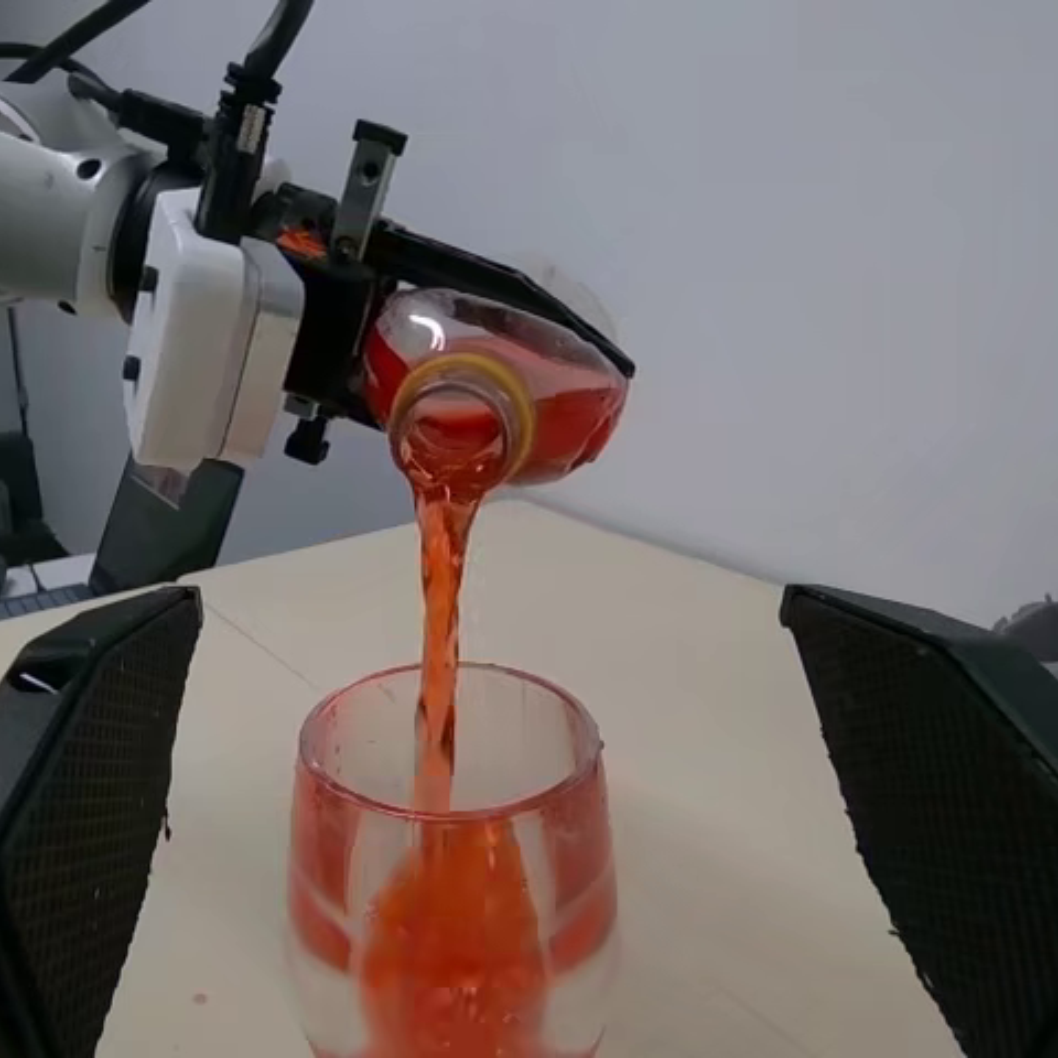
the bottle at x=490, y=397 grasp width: 6 centimeters.
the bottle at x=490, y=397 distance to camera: 20 centimeters.
